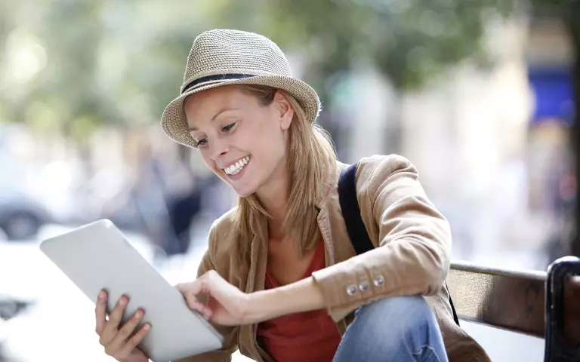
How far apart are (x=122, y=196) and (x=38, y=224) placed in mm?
3154

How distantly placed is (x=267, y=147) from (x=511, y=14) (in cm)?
1691

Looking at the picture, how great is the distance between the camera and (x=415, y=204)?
4.39 m

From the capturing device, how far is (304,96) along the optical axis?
519 cm

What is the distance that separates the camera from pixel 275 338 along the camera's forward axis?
5156 millimetres

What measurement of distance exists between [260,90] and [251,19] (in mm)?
21016

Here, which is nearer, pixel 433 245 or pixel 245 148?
pixel 433 245

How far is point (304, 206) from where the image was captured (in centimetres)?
509

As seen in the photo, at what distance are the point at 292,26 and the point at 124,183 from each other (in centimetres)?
1525

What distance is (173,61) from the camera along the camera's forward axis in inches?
1259

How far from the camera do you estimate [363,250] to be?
4.89 meters

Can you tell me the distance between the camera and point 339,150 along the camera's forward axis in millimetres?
40469

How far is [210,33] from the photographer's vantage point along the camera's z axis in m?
5.02

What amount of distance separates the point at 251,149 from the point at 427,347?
42.3 inches

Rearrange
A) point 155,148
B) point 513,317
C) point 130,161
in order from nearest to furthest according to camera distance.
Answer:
point 513,317, point 155,148, point 130,161

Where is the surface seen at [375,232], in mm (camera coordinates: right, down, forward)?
(249, 150, 4840)

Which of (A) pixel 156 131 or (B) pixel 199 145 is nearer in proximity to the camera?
(B) pixel 199 145

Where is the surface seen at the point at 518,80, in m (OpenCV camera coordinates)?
(5.99, -2.64, 43.72)

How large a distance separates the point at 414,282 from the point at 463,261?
4.19ft

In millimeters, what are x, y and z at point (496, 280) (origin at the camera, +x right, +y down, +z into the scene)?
(602, 292, 4859)

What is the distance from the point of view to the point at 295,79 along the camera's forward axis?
5047mm

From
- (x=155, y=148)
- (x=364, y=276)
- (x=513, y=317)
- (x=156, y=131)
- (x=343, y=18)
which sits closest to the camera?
(x=364, y=276)

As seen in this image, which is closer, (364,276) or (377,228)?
(364,276)
